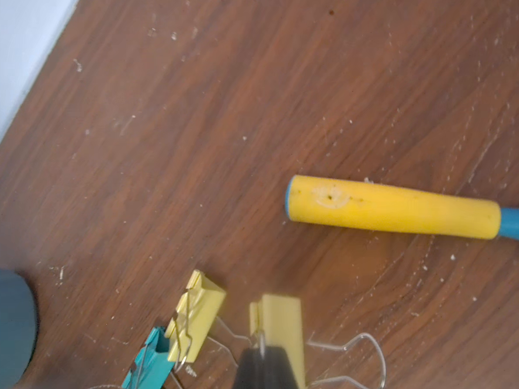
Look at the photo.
For a 1 cm opening, is the yellow clip at (204, 296) narrow enough? True or false?
False
Tell me the distance between the camera and the yellow clip at (204, 296). Use centimeters. No need to be exact. Tell me briefly.
Estimated at 19 cm.
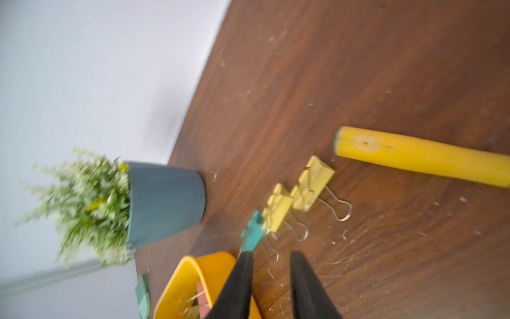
Tell me the distance between the camera and the yellow clip at (316, 176). Use centimeters. No need to be exact. Tell me briefly.
Estimated at 18 cm.
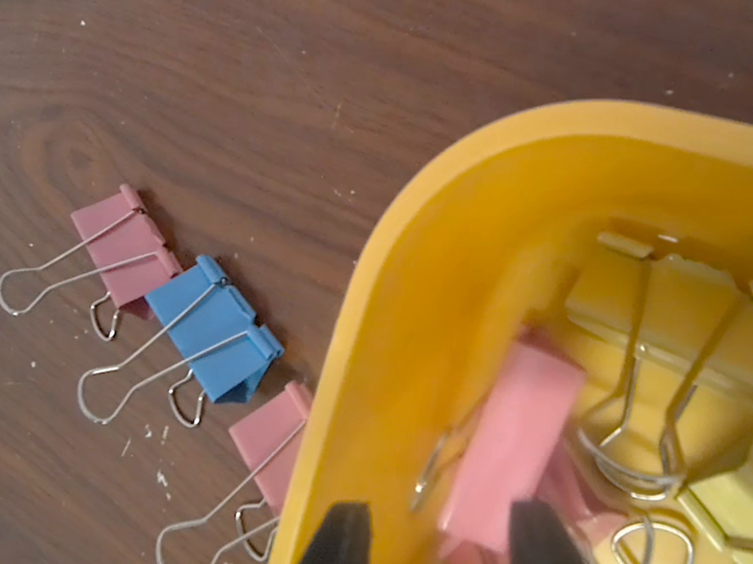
Tell me the distance between the camera and the pink clip at (532, 397). Use centimeters. No need to be exact. Tell me briefly.
Estimated at 14 cm.
